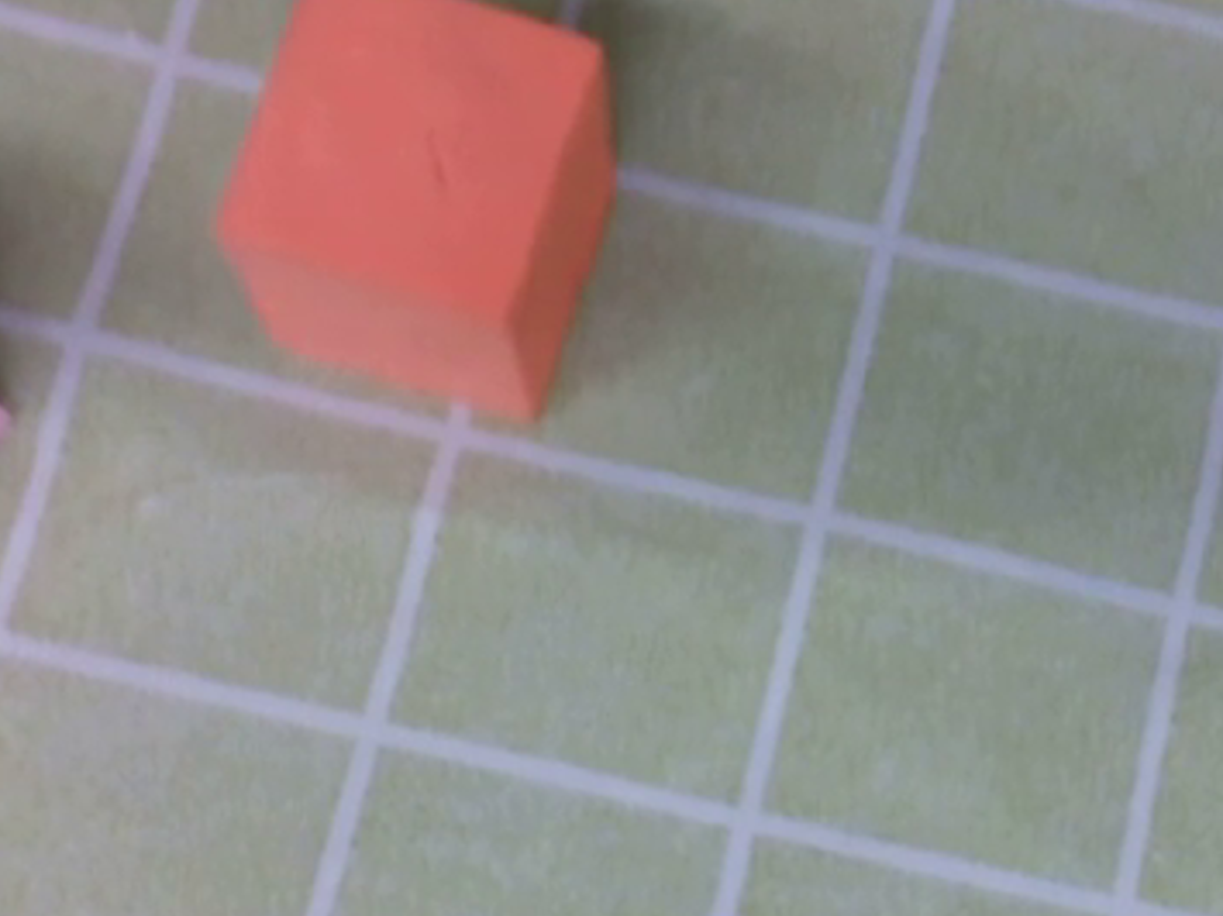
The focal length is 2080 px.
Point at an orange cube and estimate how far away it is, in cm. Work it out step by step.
Pixel: (422, 184)
Edge pixels: (363, 372), (480, 5)
Size in the image = √((480 - 363)² + (372 - 5)²) = 385 px
Physical size ≈ 4.7 cm
Distance from the camera = focal length · physical size / size in the image = 2080 · 4.7 / 385 = 25.4 cm
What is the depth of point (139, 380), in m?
0.27
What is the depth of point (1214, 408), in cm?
27.4
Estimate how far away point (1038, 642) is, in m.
0.27
